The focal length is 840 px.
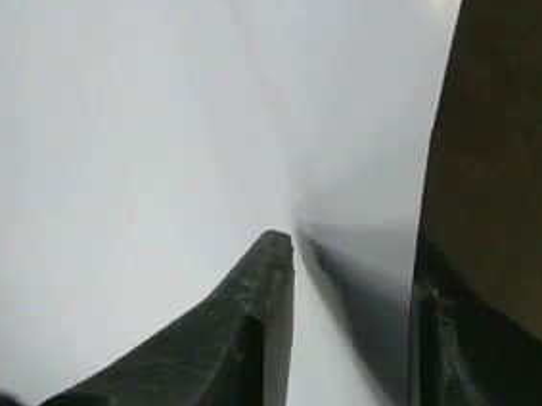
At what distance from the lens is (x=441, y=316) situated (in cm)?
10.0

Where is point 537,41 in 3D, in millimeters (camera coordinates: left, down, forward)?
(-64, -39, 192)

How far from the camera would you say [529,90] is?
199mm

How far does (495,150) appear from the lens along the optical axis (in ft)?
0.696

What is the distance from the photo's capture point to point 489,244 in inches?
8.86

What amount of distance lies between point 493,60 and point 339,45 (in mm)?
50

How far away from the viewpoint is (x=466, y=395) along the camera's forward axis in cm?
7.5

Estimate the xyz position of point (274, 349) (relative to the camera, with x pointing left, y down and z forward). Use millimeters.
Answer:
(-1, 20, 116)

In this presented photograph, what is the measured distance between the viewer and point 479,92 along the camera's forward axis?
20.8 cm

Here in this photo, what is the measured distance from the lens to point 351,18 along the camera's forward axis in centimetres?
17.0

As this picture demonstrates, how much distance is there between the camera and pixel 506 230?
22.0 centimetres

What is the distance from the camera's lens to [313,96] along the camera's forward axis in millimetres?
181

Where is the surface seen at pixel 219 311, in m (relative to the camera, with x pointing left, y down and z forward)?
(0.006, 0.013, 0.106)
